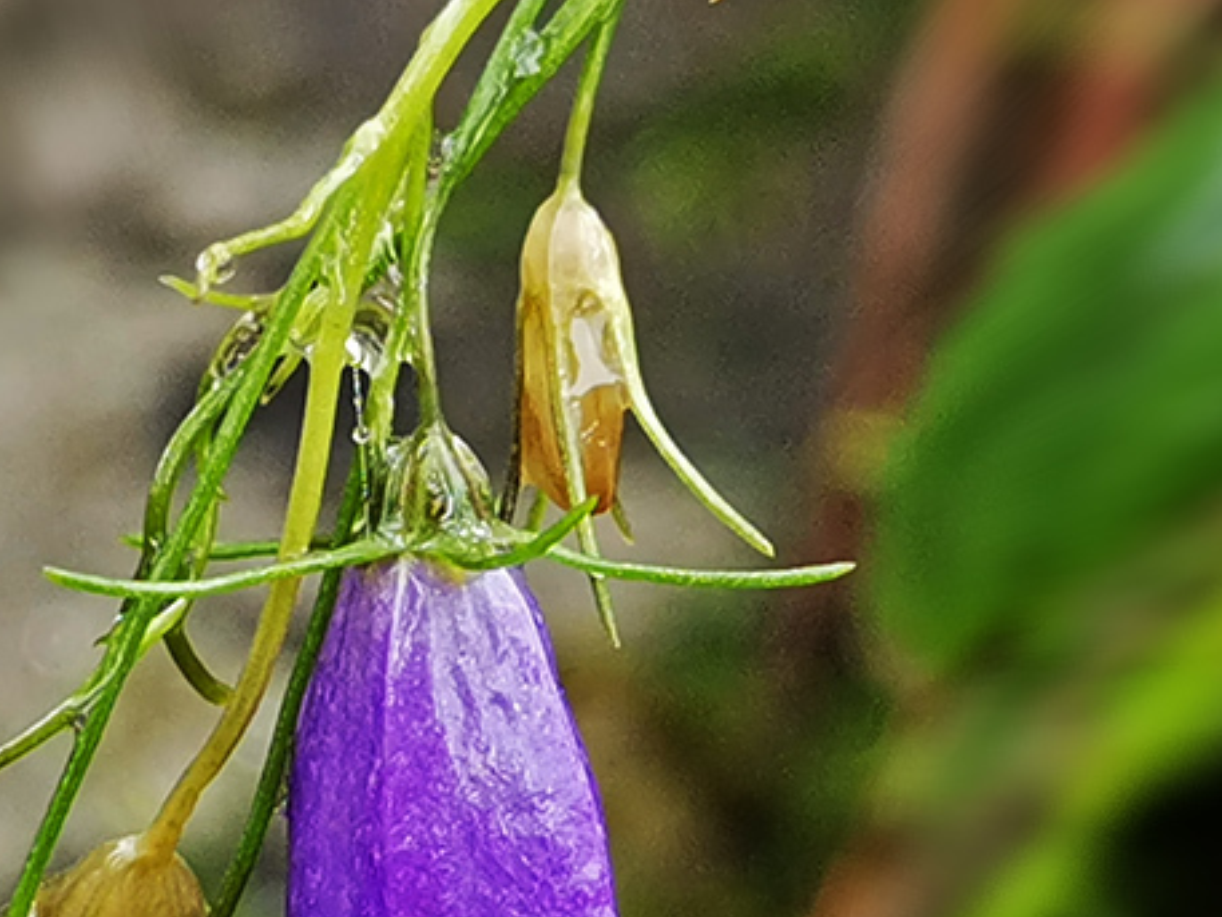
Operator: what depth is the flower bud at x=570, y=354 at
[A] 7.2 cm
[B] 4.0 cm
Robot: [A]
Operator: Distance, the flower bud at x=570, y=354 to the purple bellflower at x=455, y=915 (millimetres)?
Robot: 17 mm.
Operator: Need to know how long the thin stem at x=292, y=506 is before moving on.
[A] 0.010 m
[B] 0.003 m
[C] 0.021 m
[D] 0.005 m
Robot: [C]
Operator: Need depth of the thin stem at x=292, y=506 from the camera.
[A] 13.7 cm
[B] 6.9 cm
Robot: [B]
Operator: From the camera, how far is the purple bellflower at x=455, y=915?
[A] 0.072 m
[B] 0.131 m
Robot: [A]
